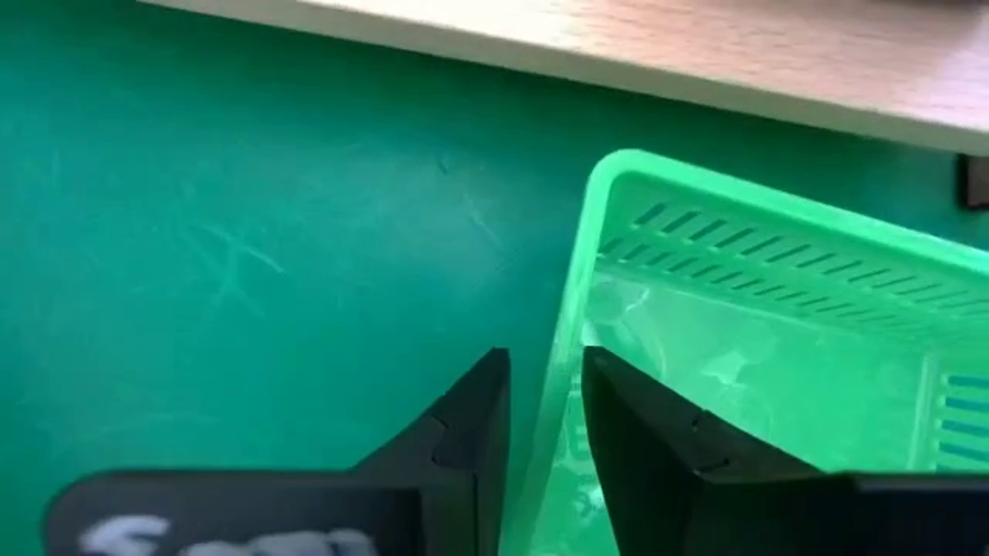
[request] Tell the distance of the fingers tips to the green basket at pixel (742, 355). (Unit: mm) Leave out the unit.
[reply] 78
